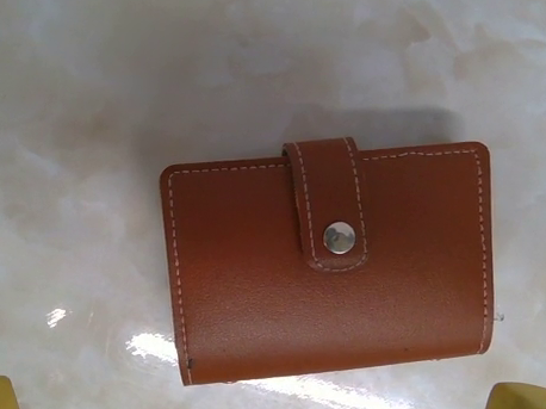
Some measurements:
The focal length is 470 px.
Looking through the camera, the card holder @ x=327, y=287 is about 14.7 centimeters away.
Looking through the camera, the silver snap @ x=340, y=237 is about 14.3 centimeters away.
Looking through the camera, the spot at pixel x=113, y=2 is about 15.4 centimeters away.
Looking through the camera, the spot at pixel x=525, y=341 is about 18.2 centimeters away.
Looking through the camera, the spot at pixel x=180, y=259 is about 14.2 centimeters away.
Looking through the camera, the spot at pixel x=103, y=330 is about 16.5 centimeters away.
